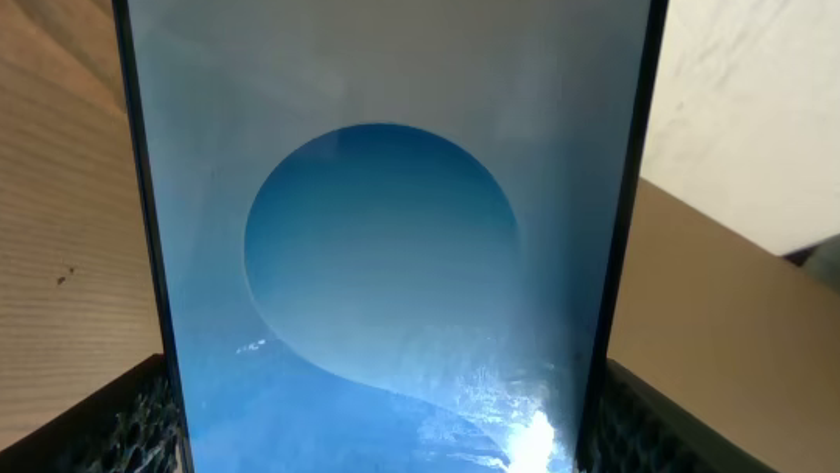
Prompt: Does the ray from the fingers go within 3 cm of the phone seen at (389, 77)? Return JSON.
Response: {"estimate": false}

